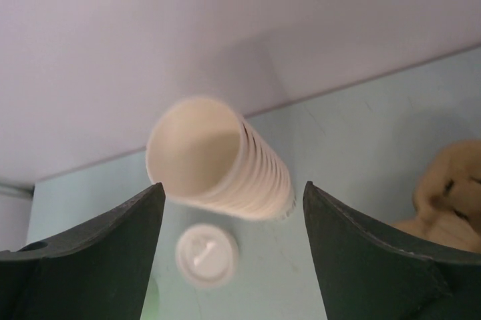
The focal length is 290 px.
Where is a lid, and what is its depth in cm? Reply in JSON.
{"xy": [207, 255], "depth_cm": 43.5}
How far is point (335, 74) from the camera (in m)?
0.45
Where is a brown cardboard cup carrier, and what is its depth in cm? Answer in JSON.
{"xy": [464, 193], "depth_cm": 33.6}
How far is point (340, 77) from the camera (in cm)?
45.5
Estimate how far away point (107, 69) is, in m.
0.39
